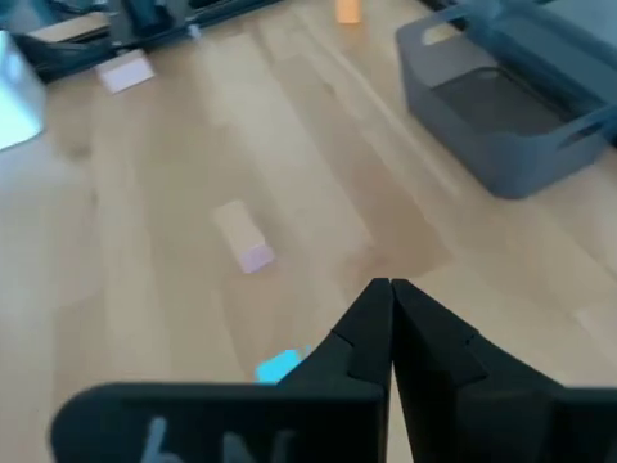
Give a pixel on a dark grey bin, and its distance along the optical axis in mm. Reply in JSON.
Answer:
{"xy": [521, 109], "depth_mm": 417}

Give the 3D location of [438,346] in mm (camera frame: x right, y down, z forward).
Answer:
(22, 19, 67)

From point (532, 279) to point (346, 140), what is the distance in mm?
233

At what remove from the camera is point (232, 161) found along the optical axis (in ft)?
1.512

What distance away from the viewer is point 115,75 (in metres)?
0.579

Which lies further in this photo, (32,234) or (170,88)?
(170,88)

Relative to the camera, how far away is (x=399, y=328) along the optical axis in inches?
3.35

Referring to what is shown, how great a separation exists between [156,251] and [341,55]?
0.342m

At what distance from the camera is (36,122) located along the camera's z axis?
0.558 m

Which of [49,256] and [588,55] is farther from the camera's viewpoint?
[49,256]

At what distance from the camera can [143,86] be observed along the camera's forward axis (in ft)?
1.930

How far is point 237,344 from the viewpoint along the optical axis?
332 mm

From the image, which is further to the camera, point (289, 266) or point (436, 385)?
point (289, 266)

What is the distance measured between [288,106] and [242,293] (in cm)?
25.0

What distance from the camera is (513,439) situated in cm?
4.1

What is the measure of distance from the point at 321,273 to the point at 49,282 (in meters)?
0.262

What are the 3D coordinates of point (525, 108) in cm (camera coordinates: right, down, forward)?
(22.8, -12.9, 41.7)

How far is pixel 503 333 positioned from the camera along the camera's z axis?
0.292 m
